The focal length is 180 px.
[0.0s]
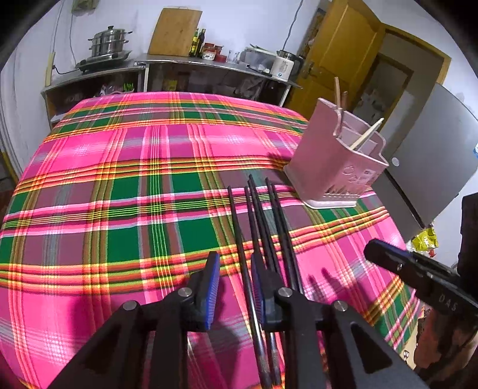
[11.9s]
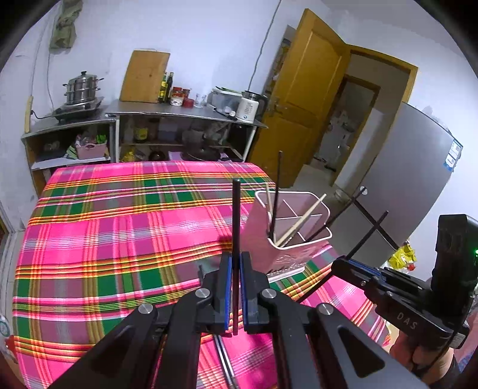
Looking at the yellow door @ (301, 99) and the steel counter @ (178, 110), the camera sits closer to the steel counter.
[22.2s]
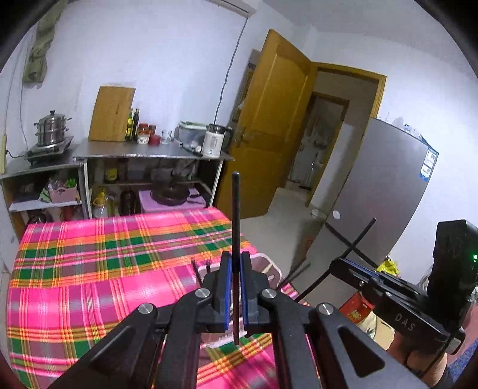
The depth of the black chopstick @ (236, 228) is 112 mm.
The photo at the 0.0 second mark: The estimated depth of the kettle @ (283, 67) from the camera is 979 mm.
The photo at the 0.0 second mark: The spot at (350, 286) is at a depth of 192 mm.
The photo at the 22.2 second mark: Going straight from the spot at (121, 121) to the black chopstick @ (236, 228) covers 1484 mm.
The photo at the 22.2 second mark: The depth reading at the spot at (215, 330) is 67 mm.
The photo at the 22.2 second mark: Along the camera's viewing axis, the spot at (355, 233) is 960 mm out.
